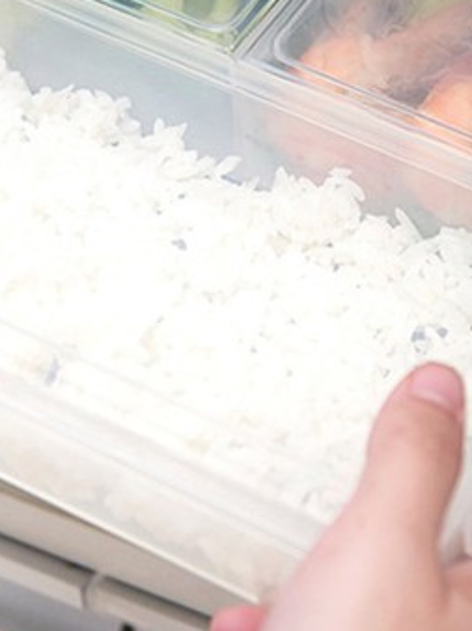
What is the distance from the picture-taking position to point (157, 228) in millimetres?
549

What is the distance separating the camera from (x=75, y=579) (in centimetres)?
69

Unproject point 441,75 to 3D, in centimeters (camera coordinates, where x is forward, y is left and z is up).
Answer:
(58, -7, 8)

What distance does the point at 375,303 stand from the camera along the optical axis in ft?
1.76

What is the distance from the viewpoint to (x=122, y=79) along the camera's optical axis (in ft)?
1.93

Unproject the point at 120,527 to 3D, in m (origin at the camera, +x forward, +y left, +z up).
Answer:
(0.51, 0.03, -0.06)

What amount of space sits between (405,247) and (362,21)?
0.09 m

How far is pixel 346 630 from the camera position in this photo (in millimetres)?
429

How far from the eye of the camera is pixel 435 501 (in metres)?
0.44

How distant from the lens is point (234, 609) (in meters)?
0.48

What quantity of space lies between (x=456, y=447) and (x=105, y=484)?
105 mm

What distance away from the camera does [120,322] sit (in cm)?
52

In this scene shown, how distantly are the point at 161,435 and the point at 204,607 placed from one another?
17 centimetres

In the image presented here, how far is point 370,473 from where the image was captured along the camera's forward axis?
1.47 ft

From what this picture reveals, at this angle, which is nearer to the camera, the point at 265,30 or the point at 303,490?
the point at 303,490

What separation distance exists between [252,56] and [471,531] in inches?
7.1

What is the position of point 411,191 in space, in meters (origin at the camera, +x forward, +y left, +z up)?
(0.56, -0.06, 0.04)

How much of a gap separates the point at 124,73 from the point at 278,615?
0.22m

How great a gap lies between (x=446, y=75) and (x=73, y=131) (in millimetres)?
125

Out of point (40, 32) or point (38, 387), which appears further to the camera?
point (40, 32)

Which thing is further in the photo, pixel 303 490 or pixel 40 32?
pixel 40 32
